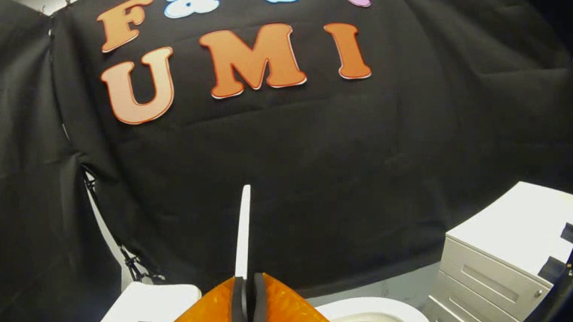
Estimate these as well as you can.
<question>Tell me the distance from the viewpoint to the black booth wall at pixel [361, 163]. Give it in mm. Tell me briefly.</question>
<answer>Approximately 1080 millimeters.</answer>
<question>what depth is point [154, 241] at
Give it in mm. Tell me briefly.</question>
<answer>Looks like 1093 millimeters.</answer>
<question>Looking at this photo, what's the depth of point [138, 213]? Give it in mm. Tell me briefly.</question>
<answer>Looks like 1040 millimeters.</answer>
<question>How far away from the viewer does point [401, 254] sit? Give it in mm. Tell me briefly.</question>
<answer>Looks like 1283 millimeters.</answer>
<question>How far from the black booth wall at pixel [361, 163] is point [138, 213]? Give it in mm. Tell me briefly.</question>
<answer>About 1138 millimeters.</answer>
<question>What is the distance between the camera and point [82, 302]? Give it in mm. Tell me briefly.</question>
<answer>630 millimeters from the camera.</answer>
